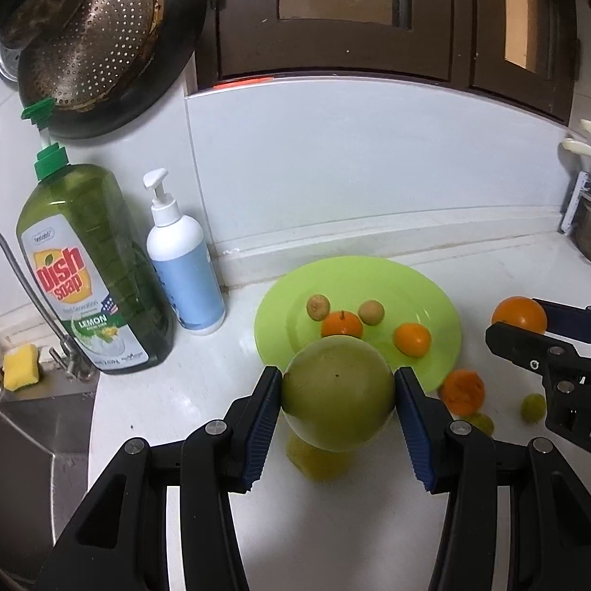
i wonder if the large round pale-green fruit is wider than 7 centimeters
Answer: No.
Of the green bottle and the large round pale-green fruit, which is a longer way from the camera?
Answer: The green bottle.
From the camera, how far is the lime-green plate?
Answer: 36.0 centimeters.
